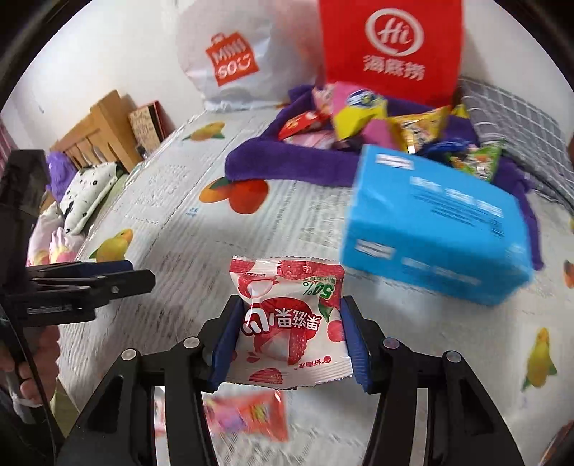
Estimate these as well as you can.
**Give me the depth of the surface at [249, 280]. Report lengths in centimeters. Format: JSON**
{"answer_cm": 10.8}

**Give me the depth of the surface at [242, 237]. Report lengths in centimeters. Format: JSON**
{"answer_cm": 19.5}

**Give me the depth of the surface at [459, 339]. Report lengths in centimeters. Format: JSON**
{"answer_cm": 12.0}

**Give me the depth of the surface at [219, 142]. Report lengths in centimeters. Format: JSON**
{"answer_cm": 29.7}

